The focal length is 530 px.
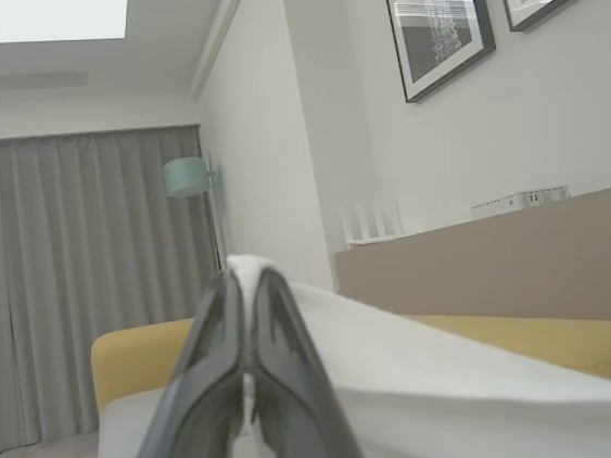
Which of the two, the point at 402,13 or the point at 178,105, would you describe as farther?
the point at 178,105

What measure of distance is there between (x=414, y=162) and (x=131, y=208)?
7.853 feet

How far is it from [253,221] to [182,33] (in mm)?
1259

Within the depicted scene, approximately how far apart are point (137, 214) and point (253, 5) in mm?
1806

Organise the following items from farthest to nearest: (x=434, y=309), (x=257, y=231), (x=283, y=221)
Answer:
(x=257, y=231) > (x=283, y=221) > (x=434, y=309)

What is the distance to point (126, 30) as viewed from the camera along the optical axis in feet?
9.909

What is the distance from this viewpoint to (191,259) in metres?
3.803

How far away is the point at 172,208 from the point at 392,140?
2.179 metres

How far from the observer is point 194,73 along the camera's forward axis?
12.159ft

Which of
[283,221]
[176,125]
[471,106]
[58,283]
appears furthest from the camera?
[176,125]

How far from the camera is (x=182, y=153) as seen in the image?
389.1 centimetres

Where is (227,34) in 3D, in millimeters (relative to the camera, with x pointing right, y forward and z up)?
(-445, 2982, 1103)

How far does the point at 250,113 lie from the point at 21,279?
196.0 cm

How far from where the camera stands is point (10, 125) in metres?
3.449

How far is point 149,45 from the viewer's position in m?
3.209

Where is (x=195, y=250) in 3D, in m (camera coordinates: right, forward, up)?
(-0.806, 3.823, -0.155)

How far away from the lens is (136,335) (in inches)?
109.71

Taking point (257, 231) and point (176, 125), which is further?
point (176, 125)

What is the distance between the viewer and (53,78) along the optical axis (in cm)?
337.7

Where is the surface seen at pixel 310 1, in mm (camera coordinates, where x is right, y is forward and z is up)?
(18, 2212, 938)

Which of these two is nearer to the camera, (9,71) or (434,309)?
(434,309)

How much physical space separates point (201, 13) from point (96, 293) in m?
1.959

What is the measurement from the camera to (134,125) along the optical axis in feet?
12.331
